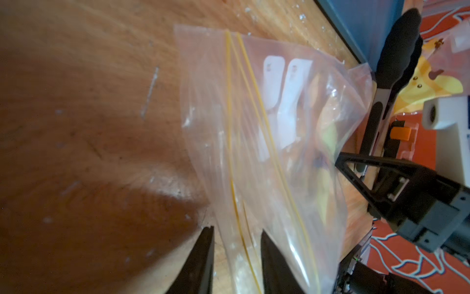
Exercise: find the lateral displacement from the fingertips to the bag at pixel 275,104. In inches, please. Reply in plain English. Looks like 1.0 inches right.
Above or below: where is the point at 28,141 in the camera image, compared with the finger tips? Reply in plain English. In the camera image, the point at 28,141 is above the finger tips.
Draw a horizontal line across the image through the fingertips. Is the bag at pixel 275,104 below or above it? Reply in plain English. The bag at pixel 275,104 appears above the fingertips in the image.
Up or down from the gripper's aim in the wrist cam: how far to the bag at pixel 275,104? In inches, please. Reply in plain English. Just 2.2 inches up.
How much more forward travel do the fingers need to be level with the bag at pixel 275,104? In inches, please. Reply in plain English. Around 2.1 inches to go.
